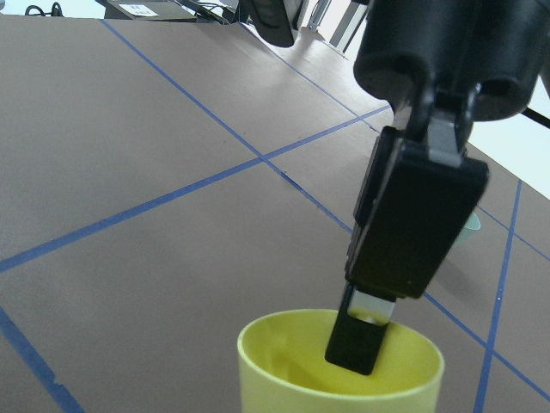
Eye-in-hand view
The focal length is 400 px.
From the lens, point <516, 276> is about 0.690 meters away.
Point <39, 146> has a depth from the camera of 0.417 meters.
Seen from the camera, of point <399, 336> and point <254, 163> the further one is point <254, 163>.
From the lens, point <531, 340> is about 0.568 meters away.
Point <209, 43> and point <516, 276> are 0.733 meters apart.
